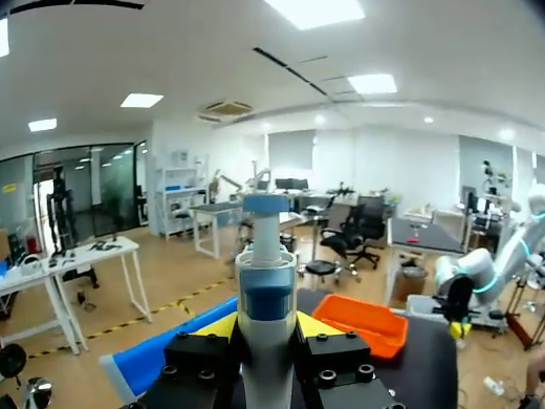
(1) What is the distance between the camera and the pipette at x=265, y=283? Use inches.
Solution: 3.5
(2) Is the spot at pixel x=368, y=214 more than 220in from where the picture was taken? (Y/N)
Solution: N
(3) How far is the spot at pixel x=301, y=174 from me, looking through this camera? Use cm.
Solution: 601.0
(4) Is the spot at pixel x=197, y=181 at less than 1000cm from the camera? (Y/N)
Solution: Y
